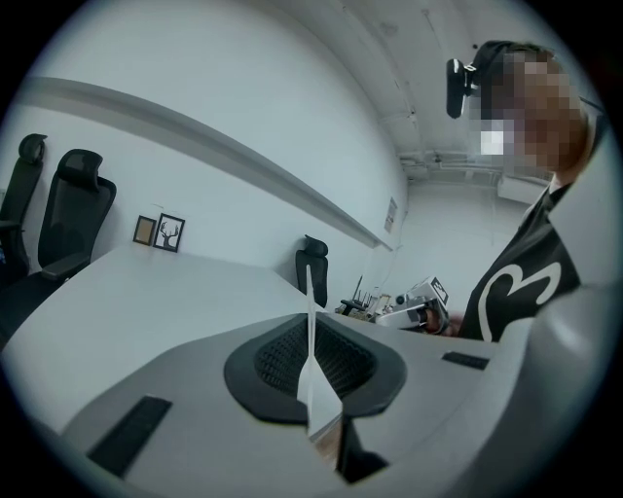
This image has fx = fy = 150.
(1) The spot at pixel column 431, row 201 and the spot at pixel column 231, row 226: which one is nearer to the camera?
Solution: the spot at pixel column 231, row 226
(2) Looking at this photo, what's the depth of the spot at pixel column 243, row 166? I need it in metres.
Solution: 0.8 meters
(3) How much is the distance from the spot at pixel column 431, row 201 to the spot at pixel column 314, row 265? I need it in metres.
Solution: 2.6 meters
